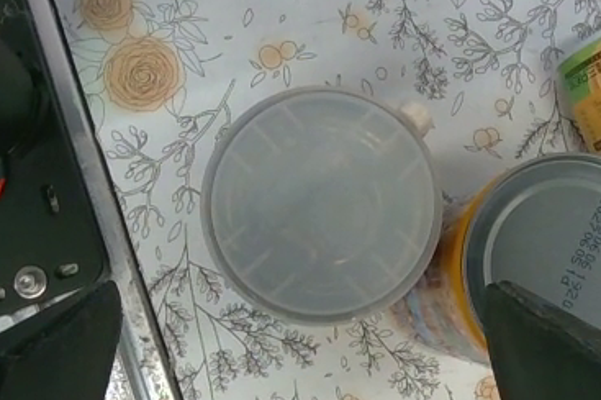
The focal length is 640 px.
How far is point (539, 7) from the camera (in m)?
0.336
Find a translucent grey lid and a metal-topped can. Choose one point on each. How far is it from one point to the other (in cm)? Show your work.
Translucent grey lid: pixel (323, 200), depth ≈ 17.2 cm
Metal-topped can: pixel (573, 228), depth ≈ 17.6 cm
Offset across the image ≈ 7.0 cm
Depth offset = 17.6 − 17.2 = 0.4 cm
Total distance = √(offset across the image² + depth offset²) = √(7.0² + 0.4²) = 7.0 cm
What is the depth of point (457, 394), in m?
0.308
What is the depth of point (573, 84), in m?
0.292
